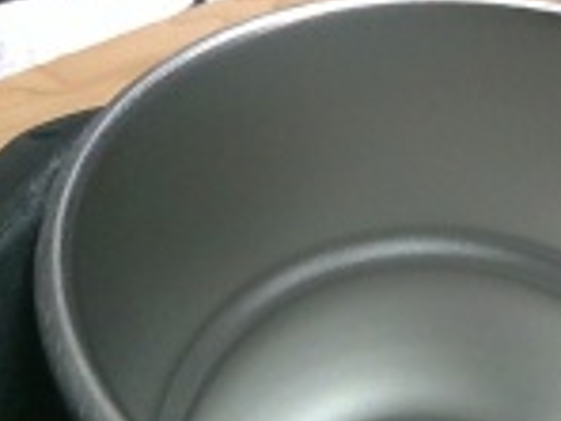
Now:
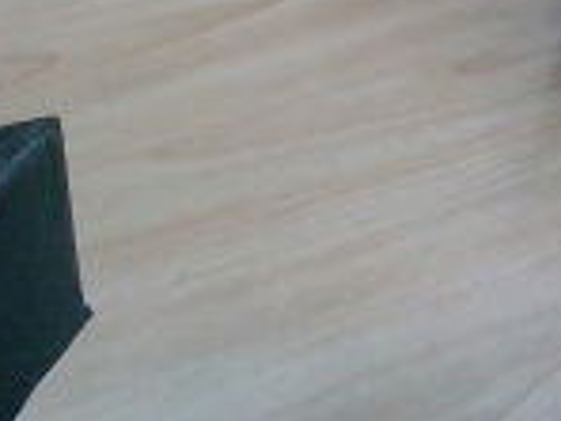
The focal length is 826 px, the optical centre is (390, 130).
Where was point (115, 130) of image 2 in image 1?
out of view
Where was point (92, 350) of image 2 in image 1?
out of view
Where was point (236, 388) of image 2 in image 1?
out of view
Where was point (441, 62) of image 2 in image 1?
out of view
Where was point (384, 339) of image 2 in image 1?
out of view
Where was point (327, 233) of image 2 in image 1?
out of view
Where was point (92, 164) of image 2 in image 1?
out of view
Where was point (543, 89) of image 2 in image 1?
out of view
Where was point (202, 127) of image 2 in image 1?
out of view
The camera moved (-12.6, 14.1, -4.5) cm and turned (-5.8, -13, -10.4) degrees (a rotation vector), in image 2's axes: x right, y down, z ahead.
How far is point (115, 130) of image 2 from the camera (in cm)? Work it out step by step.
In image 1: out of view, so can't triangulate
Depth ≈ 22.7 cm
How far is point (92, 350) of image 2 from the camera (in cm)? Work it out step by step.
In image 1: out of view, so can't triangulate
Depth ≈ 18.3 cm
